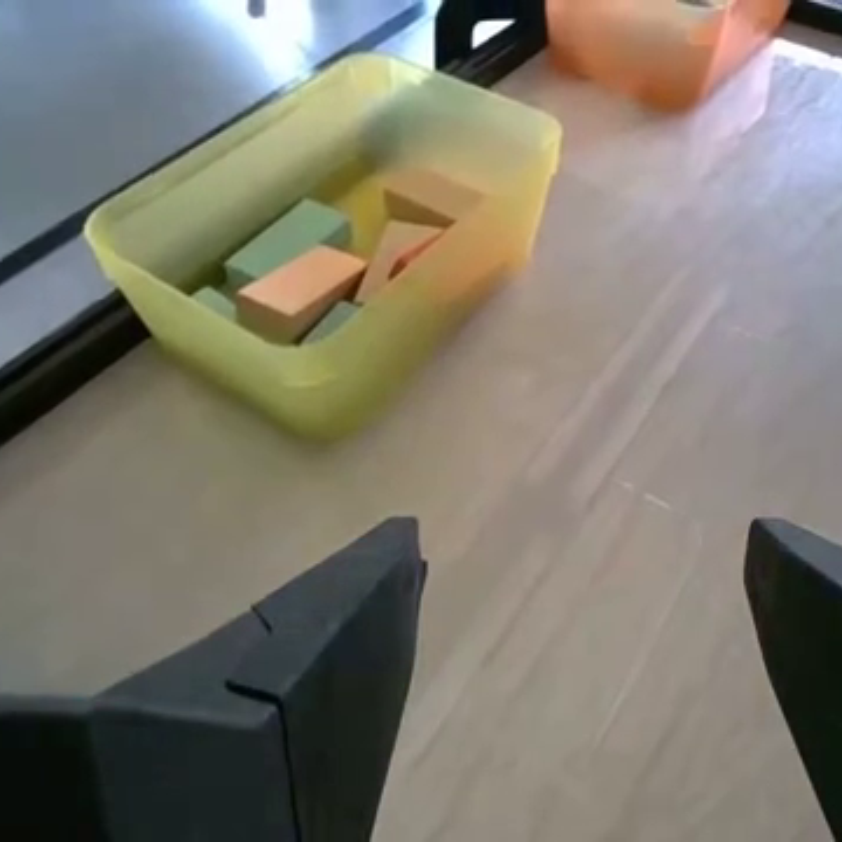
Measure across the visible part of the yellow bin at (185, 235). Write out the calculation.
Real span ≈ 13.6 cm
Edges: (241, 119), (454, 326)
Apparent span = sqrt((454 - 241)^2 + (326 - 119)^2) = 297 px
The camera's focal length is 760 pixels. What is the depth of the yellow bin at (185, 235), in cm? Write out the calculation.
Distance from the camera = focal length * real span / apparent span = 760 * 13.6 / 297 = 34.8 cm
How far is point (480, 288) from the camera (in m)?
0.360
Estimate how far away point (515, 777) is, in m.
0.243
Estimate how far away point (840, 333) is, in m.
0.369
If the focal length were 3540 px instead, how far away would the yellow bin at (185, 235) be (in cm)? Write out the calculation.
Distance from the camera = focal length * real span / apparent span = 3540 * 13.6 / 297 = 162.1 cm
